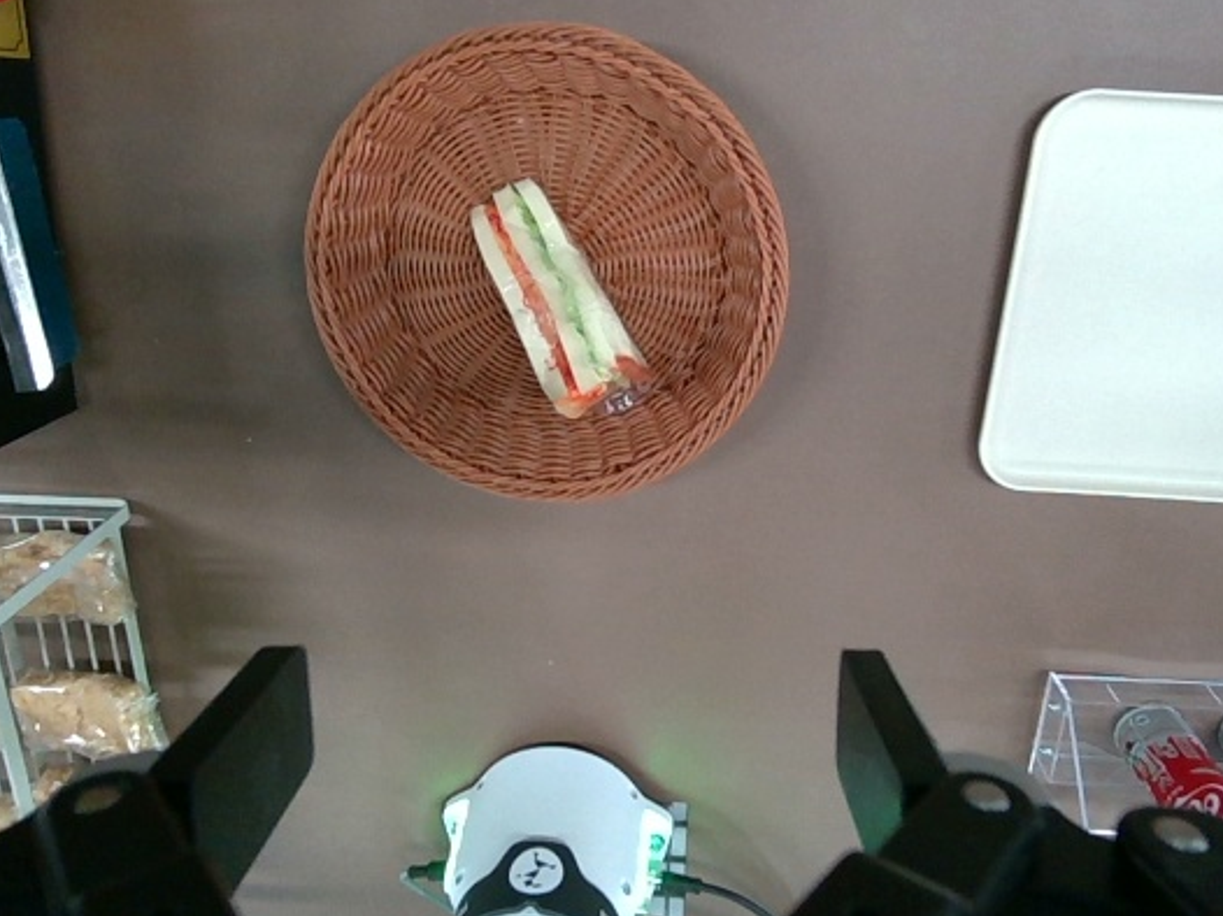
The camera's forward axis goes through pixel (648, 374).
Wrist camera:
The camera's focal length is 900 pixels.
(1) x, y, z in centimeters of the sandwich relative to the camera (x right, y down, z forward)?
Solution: (-5.1, -4.2, 51.0)
